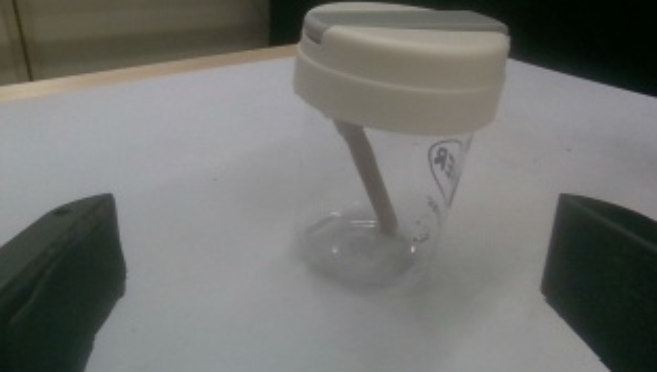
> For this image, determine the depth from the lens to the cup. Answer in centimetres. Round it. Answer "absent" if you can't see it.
Approximately 17 cm
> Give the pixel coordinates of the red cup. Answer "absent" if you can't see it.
absent
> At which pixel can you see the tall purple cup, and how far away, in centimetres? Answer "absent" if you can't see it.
absent
